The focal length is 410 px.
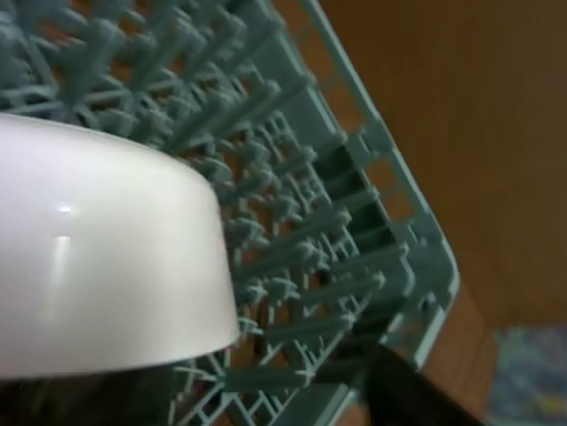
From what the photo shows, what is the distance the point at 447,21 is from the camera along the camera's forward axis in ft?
1.61

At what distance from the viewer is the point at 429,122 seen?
549mm

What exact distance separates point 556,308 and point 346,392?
1.499 ft

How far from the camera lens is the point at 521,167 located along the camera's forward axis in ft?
1.71

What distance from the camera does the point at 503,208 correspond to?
552 mm

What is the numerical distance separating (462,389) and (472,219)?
22.4 cm

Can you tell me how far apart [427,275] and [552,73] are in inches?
11.41

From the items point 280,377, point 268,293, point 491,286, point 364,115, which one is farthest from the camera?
point 491,286

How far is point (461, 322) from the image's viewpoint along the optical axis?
579 millimetres

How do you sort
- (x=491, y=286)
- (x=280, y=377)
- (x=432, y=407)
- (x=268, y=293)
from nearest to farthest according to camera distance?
1. (x=432, y=407)
2. (x=280, y=377)
3. (x=268, y=293)
4. (x=491, y=286)

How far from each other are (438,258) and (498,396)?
14.20 inches

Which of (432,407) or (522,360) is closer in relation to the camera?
(432,407)

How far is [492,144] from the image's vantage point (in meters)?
0.53

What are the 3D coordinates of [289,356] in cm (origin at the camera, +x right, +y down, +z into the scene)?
(0.4, 10.9, 30.9)

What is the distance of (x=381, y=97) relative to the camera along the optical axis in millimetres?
565

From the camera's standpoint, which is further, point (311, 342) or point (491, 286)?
point (491, 286)

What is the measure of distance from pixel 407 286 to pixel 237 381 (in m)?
0.17

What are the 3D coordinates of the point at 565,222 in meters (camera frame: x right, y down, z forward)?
(0.357, 0.012, 0.526)

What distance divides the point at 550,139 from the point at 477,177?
9.1 centimetres

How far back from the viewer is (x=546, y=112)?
483mm

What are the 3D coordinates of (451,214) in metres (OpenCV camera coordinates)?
(0.239, 0.003, 0.589)

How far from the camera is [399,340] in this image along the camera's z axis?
307 millimetres

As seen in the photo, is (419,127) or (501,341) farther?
(501,341)
